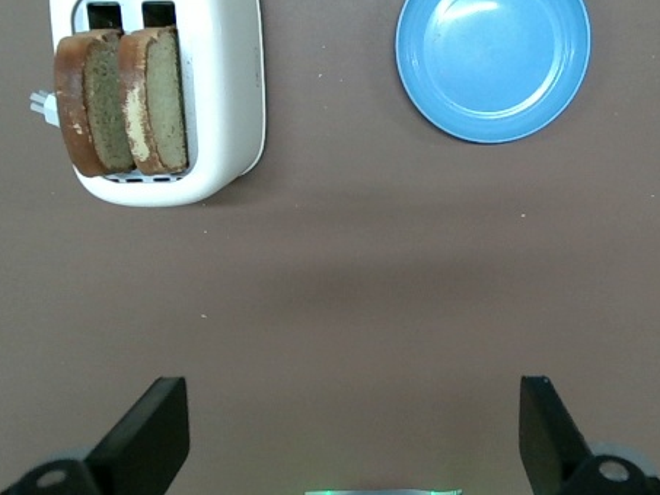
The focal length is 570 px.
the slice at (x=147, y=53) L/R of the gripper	Left.
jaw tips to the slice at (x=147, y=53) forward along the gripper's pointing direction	22.4 centimetres.
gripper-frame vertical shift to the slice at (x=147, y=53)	Up: 12.5 centimetres.
